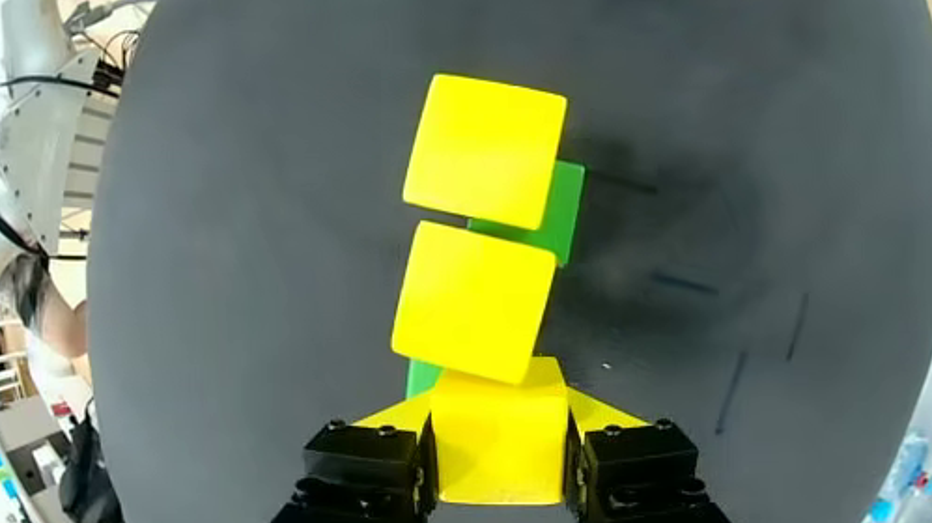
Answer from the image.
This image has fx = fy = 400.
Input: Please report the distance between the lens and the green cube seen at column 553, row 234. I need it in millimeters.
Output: Estimated at 98mm.
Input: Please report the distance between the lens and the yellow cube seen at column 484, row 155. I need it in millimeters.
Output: Estimated at 82mm.
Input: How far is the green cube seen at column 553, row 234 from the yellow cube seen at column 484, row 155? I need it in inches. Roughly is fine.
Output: Close to 1in.
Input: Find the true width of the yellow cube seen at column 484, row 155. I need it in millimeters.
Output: Close to 30mm.
